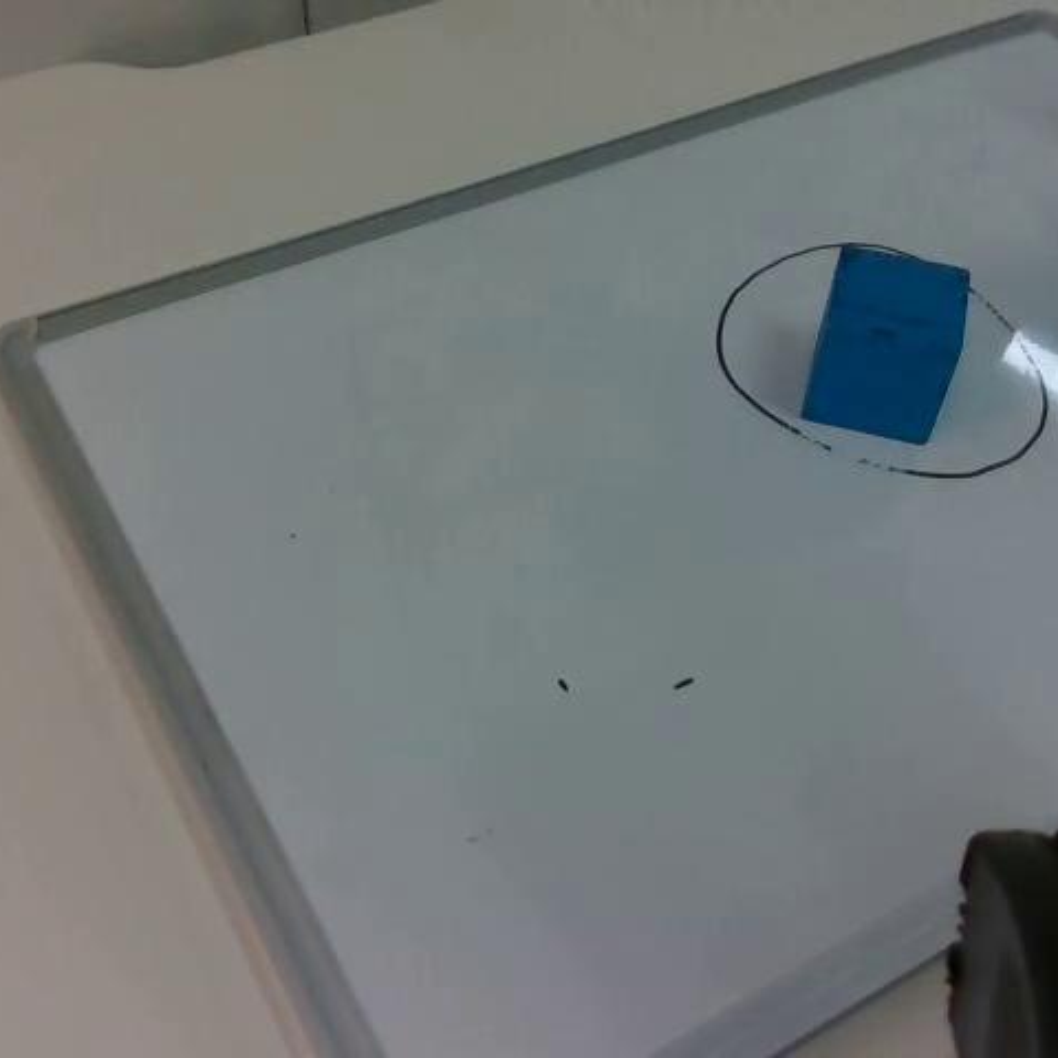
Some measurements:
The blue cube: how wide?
about 50 mm

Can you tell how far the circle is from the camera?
about 546 mm

